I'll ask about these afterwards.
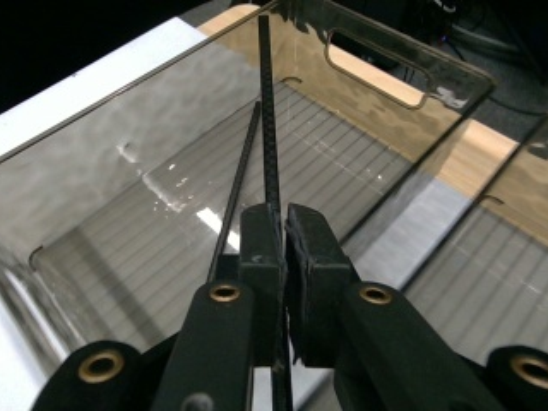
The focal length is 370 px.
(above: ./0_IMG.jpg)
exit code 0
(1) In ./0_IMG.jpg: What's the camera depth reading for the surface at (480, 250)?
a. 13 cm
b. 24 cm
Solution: b
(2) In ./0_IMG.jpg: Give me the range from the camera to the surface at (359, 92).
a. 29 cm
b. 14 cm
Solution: a
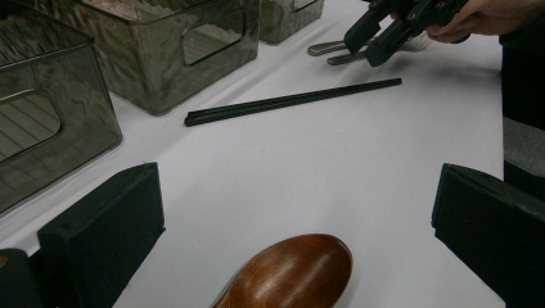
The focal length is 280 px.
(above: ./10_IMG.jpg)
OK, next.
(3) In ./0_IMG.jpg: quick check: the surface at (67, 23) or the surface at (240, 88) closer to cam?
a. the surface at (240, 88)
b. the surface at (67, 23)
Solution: a
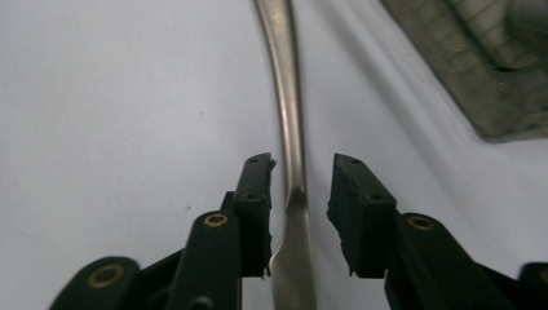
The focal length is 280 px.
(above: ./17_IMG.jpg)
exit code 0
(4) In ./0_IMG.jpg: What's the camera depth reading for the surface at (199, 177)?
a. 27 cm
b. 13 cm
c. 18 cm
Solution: a
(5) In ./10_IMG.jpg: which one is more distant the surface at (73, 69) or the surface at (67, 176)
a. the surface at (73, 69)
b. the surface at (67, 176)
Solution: b
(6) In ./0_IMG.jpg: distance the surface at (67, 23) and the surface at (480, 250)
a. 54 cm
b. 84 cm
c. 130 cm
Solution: a
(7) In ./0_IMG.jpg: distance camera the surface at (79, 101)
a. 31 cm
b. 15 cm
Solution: a
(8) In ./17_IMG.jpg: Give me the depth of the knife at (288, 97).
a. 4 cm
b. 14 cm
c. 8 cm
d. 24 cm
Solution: b
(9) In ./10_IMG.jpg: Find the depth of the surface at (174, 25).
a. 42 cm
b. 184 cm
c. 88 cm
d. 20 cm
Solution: d
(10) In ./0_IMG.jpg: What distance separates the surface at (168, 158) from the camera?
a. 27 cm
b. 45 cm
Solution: a
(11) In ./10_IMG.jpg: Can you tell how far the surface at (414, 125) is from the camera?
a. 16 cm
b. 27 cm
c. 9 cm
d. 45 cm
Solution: b
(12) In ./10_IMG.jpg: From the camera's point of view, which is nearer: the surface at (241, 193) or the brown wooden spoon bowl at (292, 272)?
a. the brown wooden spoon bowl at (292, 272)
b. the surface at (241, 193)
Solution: a
